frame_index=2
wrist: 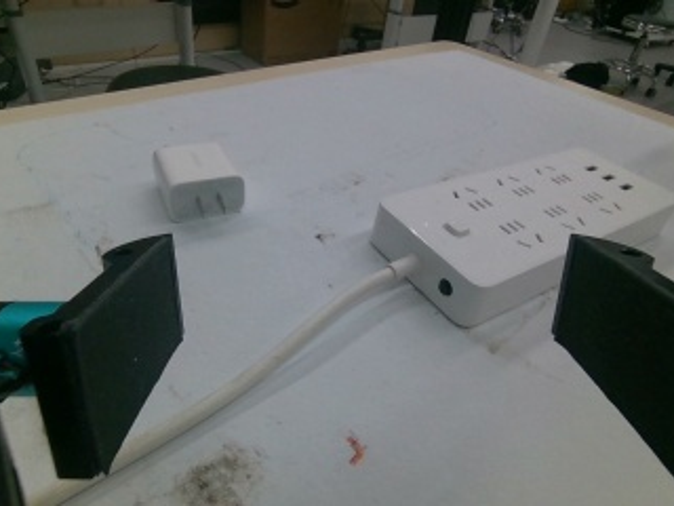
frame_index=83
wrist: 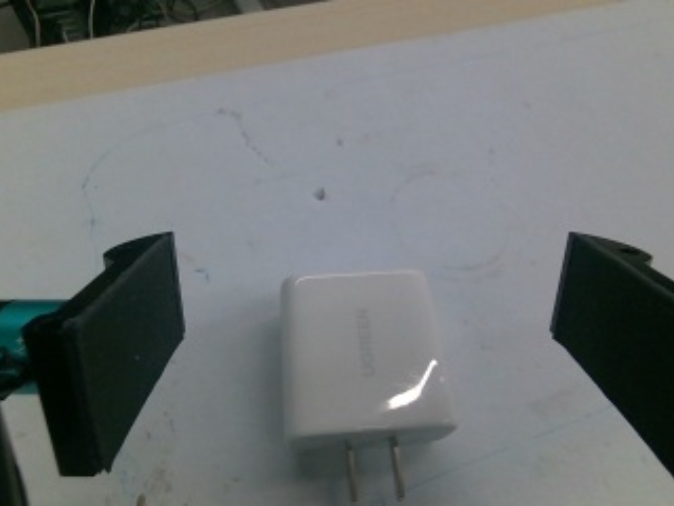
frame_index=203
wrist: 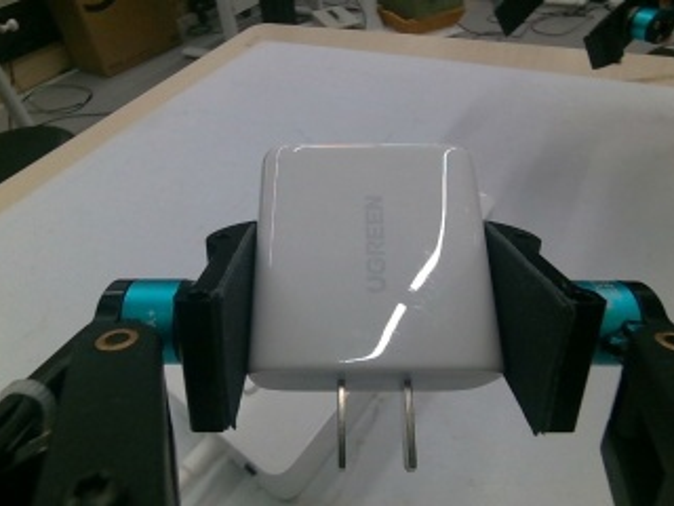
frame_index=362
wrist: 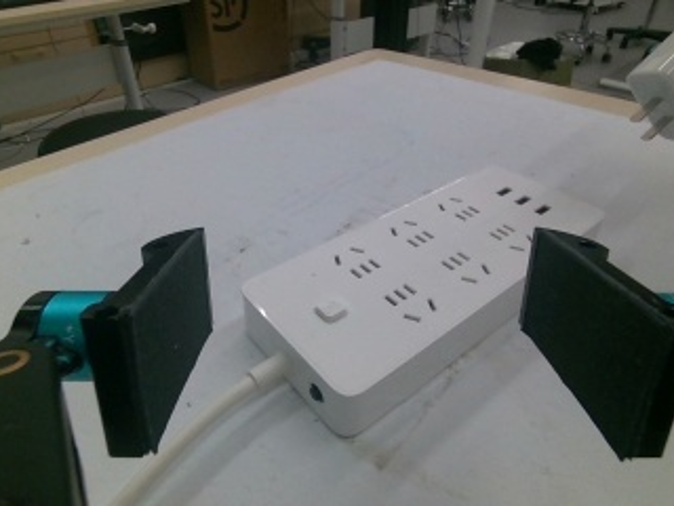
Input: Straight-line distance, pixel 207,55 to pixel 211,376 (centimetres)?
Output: 251.2 centimetres
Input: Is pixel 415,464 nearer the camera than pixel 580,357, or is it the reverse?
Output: pixel 580,357
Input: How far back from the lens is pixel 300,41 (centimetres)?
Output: 285.2 centimetres
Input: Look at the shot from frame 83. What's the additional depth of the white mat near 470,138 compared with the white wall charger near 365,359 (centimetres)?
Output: 9.1 centimetres
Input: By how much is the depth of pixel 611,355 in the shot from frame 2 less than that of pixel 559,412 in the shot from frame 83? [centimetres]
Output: 6.5 centimetres
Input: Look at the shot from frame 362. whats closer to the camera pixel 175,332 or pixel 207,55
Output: pixel 175,332
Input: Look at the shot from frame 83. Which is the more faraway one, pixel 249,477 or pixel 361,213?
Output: pixel 361,213
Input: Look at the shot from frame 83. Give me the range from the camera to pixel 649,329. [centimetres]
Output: 7.9 centimetres
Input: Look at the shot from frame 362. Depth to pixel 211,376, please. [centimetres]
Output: 22.0 centimetres
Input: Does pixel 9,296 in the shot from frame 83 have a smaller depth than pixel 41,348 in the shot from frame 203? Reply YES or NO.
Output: YES
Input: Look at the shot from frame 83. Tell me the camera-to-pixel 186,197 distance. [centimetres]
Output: 19.0 centimetres
